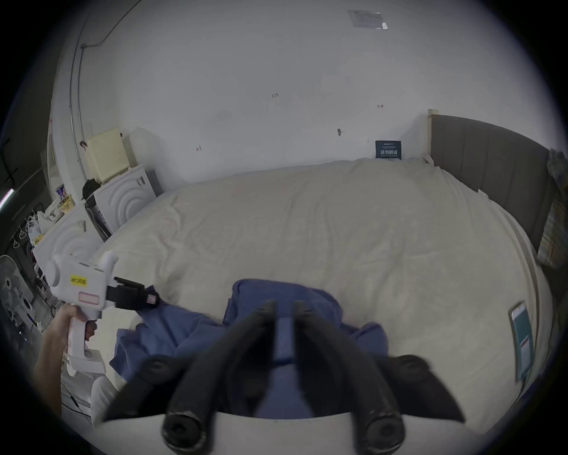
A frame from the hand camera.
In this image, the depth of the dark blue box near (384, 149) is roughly 84 cm.
